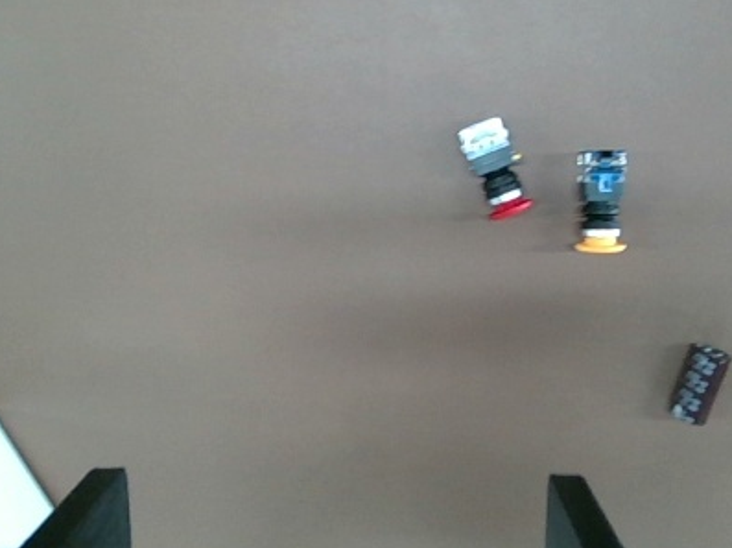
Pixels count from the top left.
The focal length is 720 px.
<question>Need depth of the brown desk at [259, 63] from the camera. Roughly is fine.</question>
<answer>Depth: 23 inches.</answer>
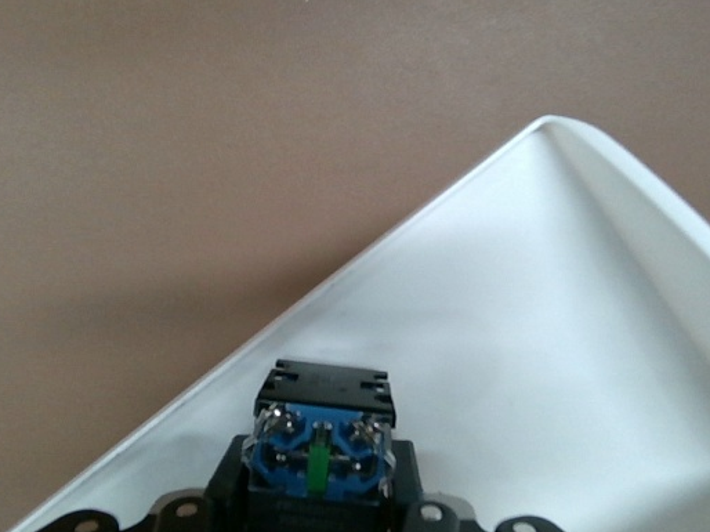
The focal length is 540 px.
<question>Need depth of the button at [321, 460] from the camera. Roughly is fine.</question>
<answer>Depth: 4 inches.</answer>
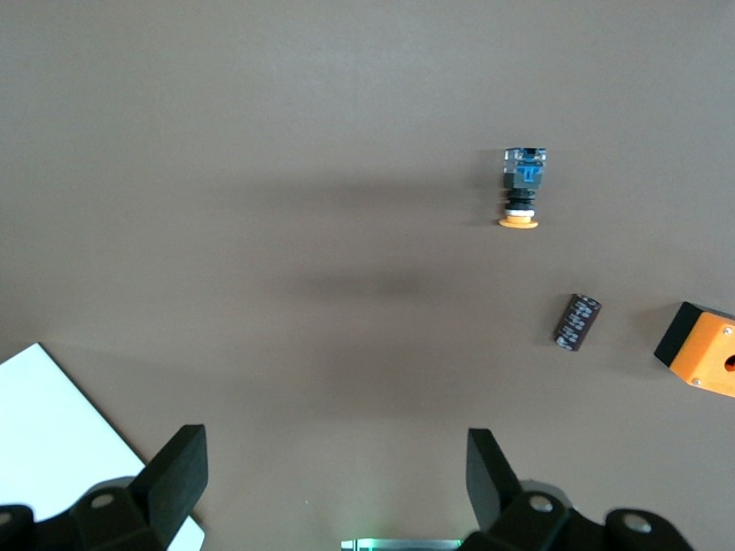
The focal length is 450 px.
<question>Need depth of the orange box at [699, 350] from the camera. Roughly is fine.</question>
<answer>Depth: 19 inches.</answer>
